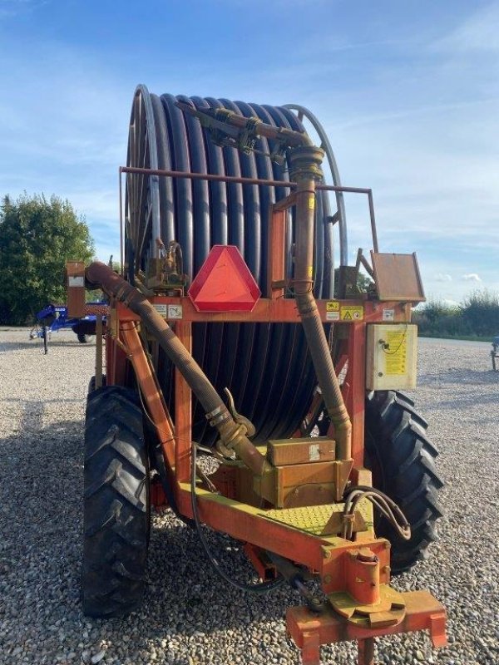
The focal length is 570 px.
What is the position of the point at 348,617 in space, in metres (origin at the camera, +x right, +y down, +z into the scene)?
(0.39, 1.11, 2.22)

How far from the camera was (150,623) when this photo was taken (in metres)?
3.00

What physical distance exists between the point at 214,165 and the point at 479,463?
4.54 m

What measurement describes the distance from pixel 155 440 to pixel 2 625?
129 centimetres

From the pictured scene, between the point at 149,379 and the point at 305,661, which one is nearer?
the point at 305,661

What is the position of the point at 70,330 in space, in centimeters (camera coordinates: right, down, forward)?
(-900, -10, 2855)

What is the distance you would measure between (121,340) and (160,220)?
840 millimetres

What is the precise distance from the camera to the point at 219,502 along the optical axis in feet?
9.62

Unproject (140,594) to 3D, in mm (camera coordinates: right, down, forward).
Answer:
(-563, 1361, 2949)

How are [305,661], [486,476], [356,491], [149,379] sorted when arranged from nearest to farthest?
[305,661] < [356,491] < [149,379] < [486,476]

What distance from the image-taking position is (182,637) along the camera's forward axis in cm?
289

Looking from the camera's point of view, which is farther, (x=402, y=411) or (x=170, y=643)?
(x=402, y=411)

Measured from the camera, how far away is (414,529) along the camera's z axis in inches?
131

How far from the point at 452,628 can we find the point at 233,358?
6.74 feet

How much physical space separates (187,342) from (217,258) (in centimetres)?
51

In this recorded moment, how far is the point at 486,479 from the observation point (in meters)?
5.77

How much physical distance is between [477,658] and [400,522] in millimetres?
745

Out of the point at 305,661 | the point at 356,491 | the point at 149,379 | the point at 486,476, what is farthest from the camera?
the point at 486,476

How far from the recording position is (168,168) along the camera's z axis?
148 inches

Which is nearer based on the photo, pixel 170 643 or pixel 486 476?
pixel 170 643

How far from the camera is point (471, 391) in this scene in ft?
39.0

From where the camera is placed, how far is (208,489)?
329cm

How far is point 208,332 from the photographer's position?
3.88 m
